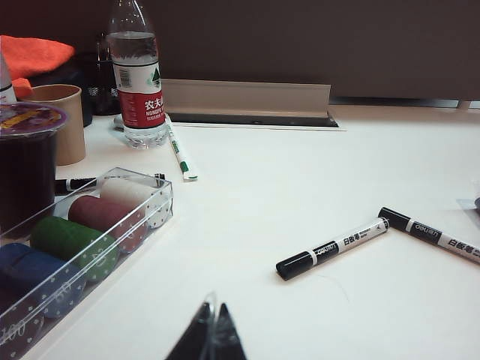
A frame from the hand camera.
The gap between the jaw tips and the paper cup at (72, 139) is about 438 millimetres.
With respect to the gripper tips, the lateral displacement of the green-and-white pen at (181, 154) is 90 millimetres left.
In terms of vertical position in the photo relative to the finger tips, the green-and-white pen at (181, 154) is further up.
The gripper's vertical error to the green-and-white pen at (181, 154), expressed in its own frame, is 128 millimetres down.
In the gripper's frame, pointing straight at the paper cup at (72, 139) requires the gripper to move down.
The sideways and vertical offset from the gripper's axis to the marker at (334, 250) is 91 millimetres right and 135 millimetres down.
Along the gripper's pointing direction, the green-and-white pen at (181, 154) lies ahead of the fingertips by 390 millimetres.
